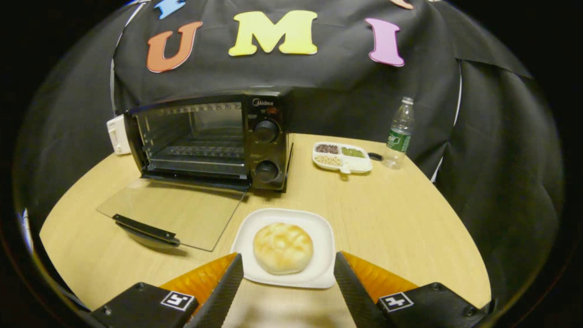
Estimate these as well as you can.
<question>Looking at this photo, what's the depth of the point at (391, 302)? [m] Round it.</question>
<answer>0.05</answer>
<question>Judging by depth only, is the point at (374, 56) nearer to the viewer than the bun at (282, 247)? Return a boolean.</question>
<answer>false</answer>
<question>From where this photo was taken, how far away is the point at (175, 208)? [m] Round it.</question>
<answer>0.31</answer>
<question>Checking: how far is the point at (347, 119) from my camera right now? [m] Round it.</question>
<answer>0.71</answer>
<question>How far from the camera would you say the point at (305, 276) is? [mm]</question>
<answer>200</answer>
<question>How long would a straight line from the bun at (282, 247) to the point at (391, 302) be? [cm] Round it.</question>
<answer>16</answer>
